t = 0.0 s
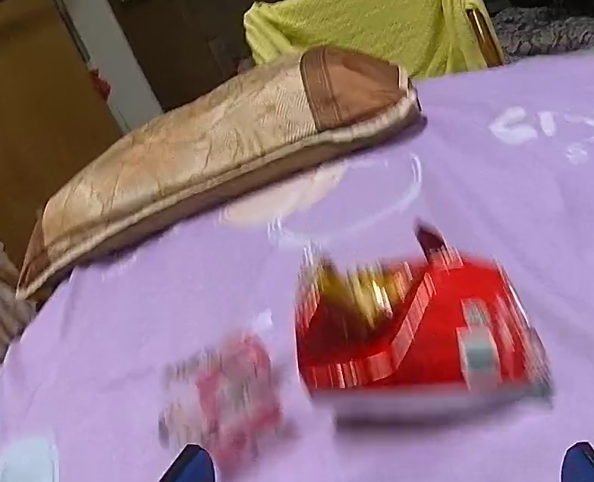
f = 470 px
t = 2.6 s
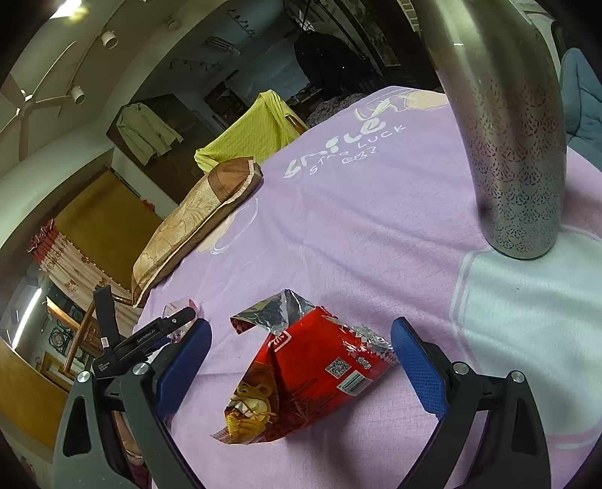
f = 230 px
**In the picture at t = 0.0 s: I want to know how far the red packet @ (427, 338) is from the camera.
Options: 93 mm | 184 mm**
184 mm

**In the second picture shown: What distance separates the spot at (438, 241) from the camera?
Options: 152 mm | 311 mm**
152 mm

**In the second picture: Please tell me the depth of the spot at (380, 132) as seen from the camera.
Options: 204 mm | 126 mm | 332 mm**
332 mm

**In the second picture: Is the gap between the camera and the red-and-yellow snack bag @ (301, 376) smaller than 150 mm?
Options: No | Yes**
Yes

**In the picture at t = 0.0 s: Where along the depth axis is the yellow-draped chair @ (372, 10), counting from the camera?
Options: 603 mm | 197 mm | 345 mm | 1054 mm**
1054 mm

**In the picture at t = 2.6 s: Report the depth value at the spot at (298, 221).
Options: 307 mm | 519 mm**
307 mm

